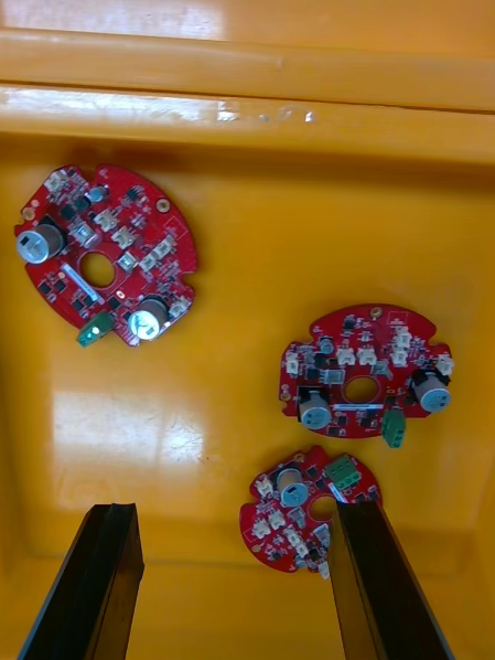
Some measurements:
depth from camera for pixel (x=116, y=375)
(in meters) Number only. 0.248
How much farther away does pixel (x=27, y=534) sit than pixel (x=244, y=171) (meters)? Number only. 0.087
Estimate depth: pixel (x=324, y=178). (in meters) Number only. 0.208
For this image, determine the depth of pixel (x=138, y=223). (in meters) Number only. 0.202
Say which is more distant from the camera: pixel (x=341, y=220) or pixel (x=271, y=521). pixel (x=271, y=521)
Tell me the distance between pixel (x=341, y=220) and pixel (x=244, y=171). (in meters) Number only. 0.054
